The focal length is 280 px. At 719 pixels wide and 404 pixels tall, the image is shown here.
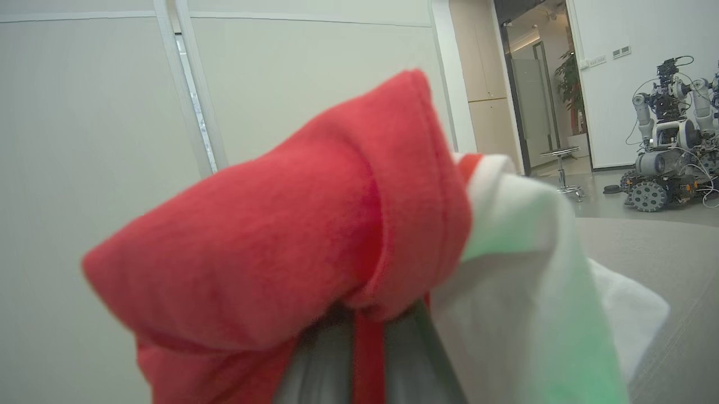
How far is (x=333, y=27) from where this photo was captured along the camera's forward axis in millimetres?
1022

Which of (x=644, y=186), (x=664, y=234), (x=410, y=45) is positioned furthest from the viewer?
(x=644, y=186)

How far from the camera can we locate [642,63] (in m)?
2.639

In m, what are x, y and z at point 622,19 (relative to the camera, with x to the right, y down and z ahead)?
(2.738, -1.886, 2.691)

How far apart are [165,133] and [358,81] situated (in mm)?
685

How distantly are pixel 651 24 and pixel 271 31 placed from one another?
371.0 cm

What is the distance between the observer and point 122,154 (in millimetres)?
735

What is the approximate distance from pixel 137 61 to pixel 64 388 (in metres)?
0.901

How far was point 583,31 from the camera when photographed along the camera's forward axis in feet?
10.005

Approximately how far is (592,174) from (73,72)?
4274 millimetres

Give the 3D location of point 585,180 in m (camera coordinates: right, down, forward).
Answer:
(2.522, -0.230, 2.998)

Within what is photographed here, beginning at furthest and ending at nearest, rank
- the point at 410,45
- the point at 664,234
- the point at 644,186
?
1. the point at 644,186
2. the point at 410,45
3. the point at 664,234

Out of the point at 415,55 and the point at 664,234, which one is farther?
the point at 415,55

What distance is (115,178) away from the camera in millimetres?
729

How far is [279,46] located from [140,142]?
0.529 meters

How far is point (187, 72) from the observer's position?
80.7 cm

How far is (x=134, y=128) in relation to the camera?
2.453 ft

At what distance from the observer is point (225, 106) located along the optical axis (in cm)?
85.5

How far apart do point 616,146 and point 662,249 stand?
340.7 cm

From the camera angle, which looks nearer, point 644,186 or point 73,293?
point 73,293

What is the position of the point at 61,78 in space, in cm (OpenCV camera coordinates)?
(-76.6, -31.6, 66.8)

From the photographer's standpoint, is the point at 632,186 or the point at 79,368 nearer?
the point at 79,368

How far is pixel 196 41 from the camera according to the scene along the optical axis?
817 mm
